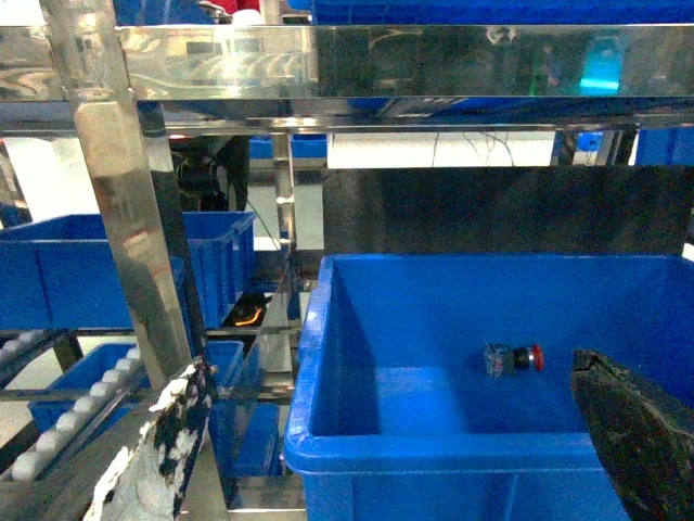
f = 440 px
the red button at (512, 359) depth (from camera) - 58.1 cm
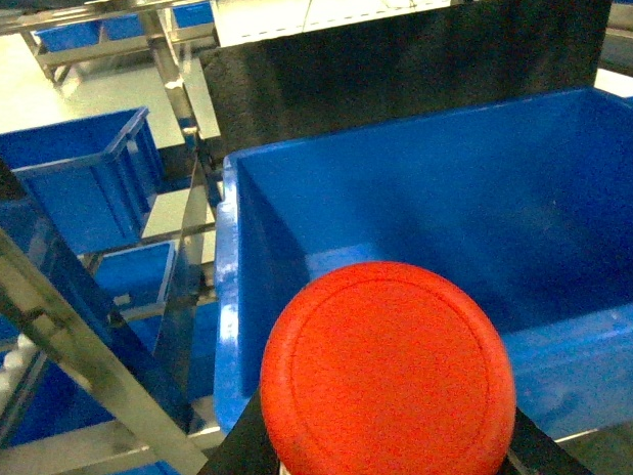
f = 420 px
the large blue container at (229, 299) depth (from camera) - 29.2 cm
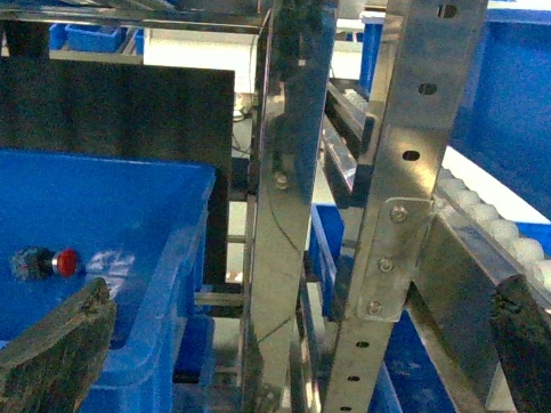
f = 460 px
the perforated post at (407, 171) depth (from camera) - 34.3 cm
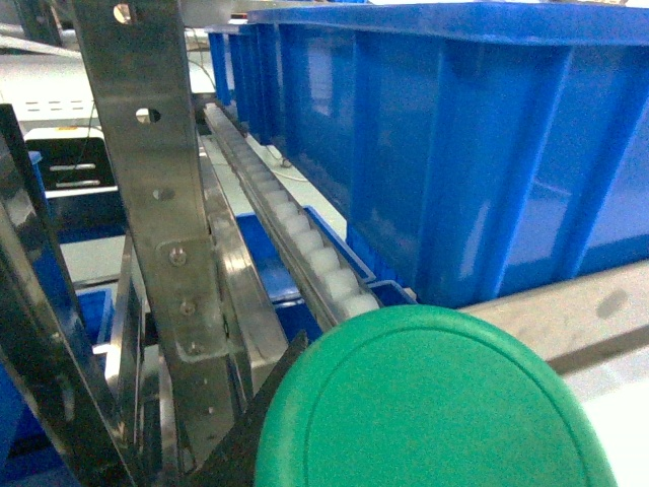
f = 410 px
the surface at (215, 277) depth (from camera) - 30.6 cm
